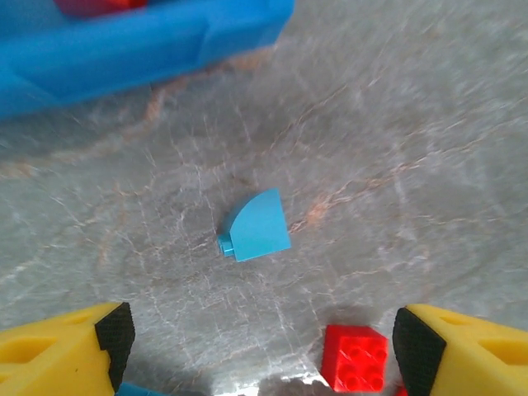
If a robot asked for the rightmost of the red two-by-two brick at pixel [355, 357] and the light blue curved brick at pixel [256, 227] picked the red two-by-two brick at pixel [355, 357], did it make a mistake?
No.
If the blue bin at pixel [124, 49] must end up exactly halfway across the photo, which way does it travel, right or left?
Right.
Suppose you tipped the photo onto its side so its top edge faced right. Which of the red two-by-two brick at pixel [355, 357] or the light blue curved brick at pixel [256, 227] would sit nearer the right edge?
The light blue curved brick.
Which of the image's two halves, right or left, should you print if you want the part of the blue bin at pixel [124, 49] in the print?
Left.
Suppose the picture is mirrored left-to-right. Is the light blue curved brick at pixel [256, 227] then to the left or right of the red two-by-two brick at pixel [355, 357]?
Right.
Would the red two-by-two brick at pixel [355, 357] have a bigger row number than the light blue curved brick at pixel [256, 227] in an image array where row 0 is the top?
Yes.
